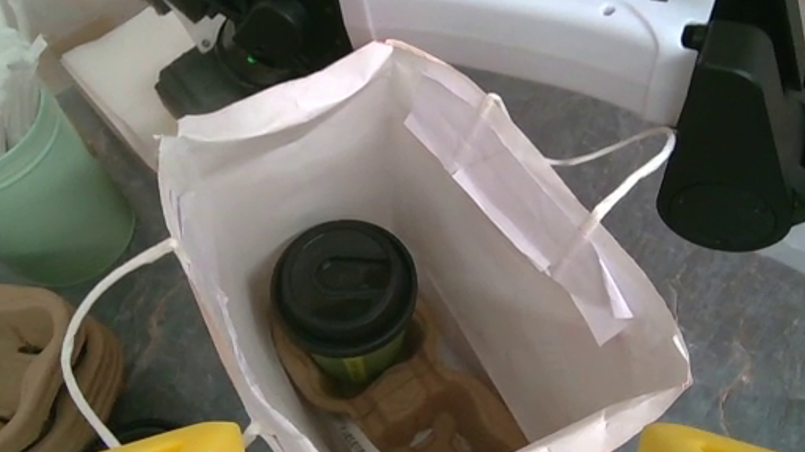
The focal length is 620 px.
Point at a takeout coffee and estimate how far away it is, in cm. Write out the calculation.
Position in the image: (350, 302)
Edge pixels: (298, 344), (403, 244)
Size in the image = √((403 − 298)² + (344 − 244)²) = 145 px
Actual size ≈ 8.5 cm
Distance = focal length × actual size / size in the image = 620 × 8.5 / 145 = 36.3 cm
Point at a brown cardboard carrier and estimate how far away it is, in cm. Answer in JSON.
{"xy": [416, 411], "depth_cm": 42.2}
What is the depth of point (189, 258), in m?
0.234
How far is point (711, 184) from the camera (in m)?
0.289
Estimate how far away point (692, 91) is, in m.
0.257
